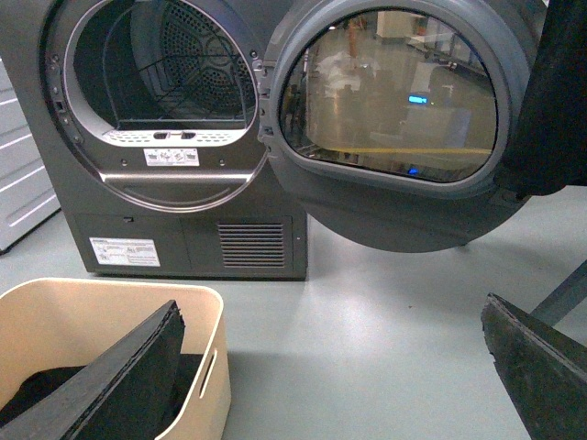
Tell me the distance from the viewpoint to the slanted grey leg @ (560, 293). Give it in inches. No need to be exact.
about 28 inches
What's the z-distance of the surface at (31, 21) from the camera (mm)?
about 649 millimetres
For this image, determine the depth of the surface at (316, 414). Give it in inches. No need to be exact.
about 25 inches
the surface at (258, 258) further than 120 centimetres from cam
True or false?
false
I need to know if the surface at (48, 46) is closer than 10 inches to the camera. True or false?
false
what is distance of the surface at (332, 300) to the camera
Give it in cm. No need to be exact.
about 90 centimetres
